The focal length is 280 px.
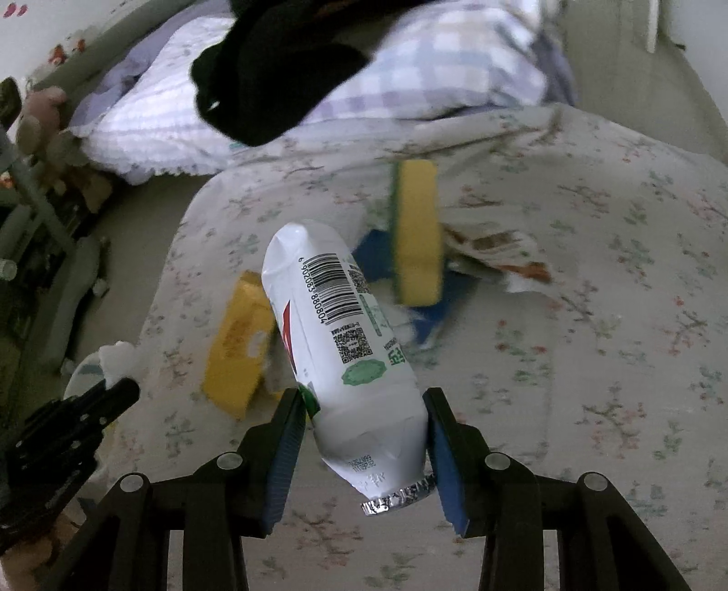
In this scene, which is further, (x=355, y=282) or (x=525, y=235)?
(x=525, y=235)

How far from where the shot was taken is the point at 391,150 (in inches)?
10.64

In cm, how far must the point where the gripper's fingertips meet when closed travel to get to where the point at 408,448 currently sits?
4.3

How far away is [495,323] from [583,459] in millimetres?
121

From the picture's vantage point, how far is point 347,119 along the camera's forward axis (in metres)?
0.277

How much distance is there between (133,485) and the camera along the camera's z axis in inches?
2.07

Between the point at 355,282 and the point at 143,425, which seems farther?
the point at 143,425

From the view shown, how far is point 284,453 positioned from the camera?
8.4cm

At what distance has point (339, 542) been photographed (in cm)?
16.7

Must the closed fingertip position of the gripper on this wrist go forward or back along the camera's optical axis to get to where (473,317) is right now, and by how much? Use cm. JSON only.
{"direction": "forward", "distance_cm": 8.5}

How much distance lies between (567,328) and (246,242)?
331 mm

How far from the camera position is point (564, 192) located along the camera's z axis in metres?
0.228

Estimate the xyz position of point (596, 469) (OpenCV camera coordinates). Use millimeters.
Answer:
(158, 112, 136)

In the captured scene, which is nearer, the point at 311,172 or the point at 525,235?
the point at 525,235

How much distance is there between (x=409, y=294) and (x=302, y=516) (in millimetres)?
181

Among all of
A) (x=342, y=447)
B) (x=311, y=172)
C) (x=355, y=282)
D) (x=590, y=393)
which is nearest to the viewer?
(x=342, y=447)

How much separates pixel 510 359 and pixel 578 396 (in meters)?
0.059

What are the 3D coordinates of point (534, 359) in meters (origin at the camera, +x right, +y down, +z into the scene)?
(0.121, 0.040, 0.186)

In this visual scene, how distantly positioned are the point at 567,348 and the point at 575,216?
12.6 centimetres

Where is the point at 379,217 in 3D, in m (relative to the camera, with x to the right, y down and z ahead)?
(0.018, -0.079, 0.277)

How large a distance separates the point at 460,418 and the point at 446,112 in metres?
0.258

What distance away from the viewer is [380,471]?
89 millimetres

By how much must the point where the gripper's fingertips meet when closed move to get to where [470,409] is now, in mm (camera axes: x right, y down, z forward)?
(73, 36, 57)

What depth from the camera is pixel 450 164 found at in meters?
0.264

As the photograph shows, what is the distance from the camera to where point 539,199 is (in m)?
0.235

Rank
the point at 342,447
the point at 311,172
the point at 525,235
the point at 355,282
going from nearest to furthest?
the point at 342,447
the point at 355,282
the point at 525,235
the point at 311,172

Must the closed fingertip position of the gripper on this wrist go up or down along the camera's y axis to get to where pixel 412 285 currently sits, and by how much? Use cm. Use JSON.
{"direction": "up", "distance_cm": 4.7}
